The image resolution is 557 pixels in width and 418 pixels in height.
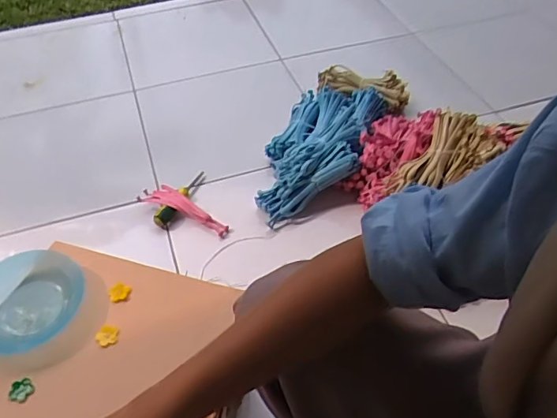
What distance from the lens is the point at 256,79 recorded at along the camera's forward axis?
131.7 centimetres

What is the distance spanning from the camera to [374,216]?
1.181ft

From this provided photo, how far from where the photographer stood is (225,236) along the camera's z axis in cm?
91.4

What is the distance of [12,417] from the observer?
489mm

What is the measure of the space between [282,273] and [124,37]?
3.881 feet

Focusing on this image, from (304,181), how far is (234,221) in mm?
150

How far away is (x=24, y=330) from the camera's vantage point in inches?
21.13

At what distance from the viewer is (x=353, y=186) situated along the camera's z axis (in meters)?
0.94

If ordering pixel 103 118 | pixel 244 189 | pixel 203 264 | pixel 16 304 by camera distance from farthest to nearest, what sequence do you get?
pixel 103 118 > pixel 244 189 > pixel 203 264 > pixel 16 304

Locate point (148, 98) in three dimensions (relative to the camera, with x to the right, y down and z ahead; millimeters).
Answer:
(-326, -278, 1260)

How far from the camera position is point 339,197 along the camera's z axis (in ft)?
3.10

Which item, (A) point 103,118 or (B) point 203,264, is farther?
(A) point 103,118

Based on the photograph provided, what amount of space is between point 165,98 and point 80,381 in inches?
35.39

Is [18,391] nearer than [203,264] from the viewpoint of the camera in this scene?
Yes

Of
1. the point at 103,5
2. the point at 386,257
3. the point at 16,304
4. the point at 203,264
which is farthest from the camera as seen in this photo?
the point at 103,5

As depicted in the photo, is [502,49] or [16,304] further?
[502,49]

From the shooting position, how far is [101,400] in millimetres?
513

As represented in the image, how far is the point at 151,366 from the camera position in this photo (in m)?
0.53

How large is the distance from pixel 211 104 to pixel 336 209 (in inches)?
22.99

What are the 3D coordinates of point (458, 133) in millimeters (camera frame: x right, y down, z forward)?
(294, -123, 819)

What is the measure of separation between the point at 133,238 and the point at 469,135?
60.8 centimetres

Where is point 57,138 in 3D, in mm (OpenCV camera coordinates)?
(-580, -185, 1314)

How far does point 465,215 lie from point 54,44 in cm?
136.8
